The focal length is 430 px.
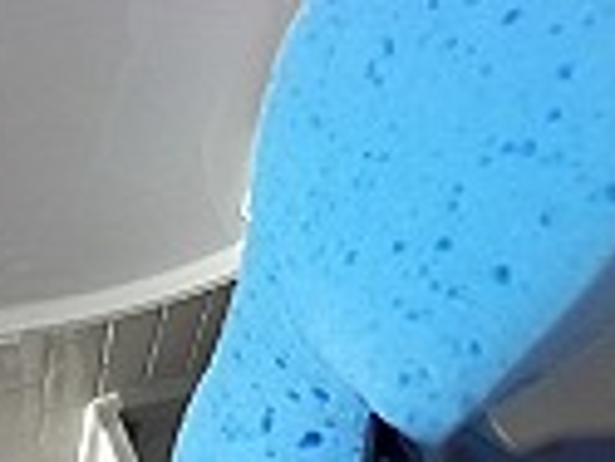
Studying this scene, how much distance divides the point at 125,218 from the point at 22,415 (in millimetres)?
617

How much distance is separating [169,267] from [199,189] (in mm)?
55

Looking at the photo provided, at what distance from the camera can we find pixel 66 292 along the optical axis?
0.261m

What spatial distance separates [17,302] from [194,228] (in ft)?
0.348

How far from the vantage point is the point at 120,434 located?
28.45 inches

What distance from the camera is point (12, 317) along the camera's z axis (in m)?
0.250

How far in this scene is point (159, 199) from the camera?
0.265 m

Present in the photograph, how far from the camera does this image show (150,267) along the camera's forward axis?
0.275m

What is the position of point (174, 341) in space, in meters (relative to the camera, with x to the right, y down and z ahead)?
(-0.239, 0.200, 0.785)

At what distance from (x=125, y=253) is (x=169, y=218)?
1.32 inches

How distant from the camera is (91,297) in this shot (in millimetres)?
265

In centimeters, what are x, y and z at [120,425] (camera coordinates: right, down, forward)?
(-31.6, 33.0, 73.9)

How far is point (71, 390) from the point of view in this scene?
0.715 metres

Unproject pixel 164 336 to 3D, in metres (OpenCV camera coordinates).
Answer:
(-0.249, 0.186, 0.762)

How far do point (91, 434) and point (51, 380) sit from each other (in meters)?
0.158

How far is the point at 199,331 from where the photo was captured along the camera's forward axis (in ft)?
2.642

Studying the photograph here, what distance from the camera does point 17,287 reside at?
0.251 meters
